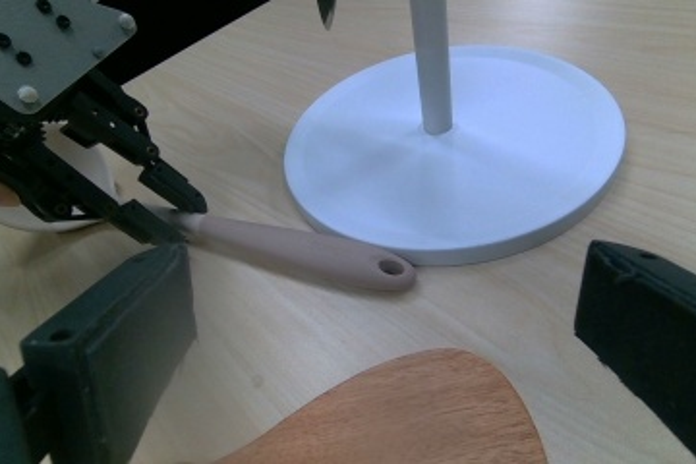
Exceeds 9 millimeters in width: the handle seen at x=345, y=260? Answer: yep
